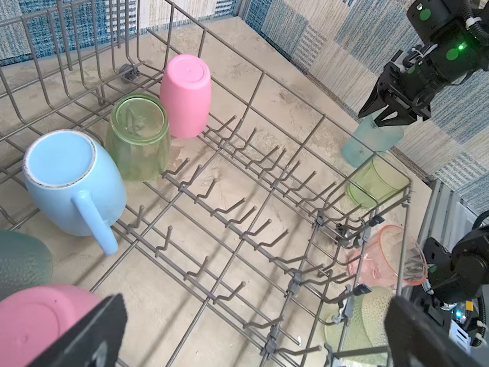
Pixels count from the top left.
The gripper is lined up with the pink cup seen at x=21, y=333 once it moves 14.9cm left and 8.6cm down.
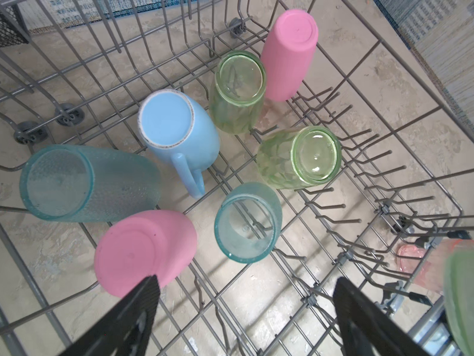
The gripper is lined up with the light-blue handled mug seen at x=177, y=127 once it moves 6.4cm left and 3.6cm up.
